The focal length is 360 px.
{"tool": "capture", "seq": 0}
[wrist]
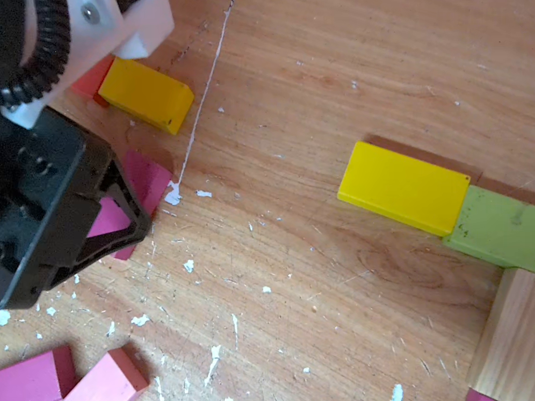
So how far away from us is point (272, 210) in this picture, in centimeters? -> 22.3
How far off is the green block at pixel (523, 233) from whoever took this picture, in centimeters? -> 18.4
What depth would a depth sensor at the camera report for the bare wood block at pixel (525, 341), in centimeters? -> 17.4
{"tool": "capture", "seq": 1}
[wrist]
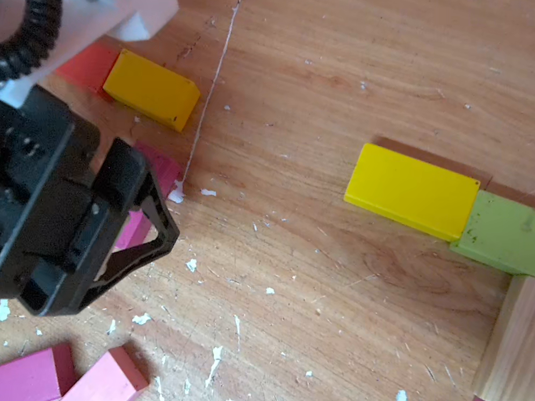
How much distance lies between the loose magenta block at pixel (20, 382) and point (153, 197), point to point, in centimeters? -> 15.3
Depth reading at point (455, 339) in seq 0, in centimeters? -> 19.0
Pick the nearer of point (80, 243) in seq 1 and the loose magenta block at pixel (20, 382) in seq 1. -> point (80, 243) in seq 1
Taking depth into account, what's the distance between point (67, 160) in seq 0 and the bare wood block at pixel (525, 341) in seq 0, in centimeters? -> 21.7
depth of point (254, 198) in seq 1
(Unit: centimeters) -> 22.4
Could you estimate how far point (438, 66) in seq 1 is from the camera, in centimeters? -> 22.3
